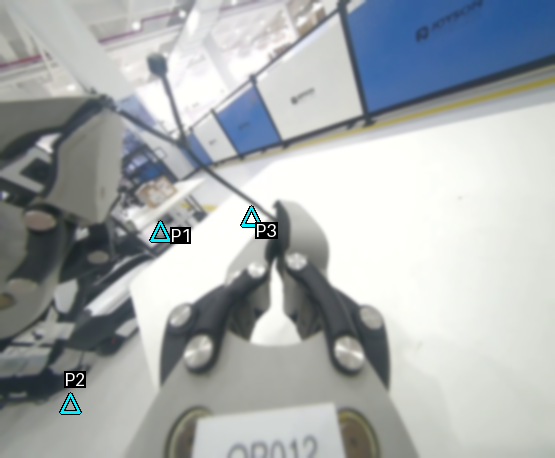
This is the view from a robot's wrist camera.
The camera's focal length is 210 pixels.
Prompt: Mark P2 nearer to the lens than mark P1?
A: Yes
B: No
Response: A

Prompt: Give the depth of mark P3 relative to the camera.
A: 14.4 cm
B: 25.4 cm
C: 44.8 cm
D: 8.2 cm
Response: C

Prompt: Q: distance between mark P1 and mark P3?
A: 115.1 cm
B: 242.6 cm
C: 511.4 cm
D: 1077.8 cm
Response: B

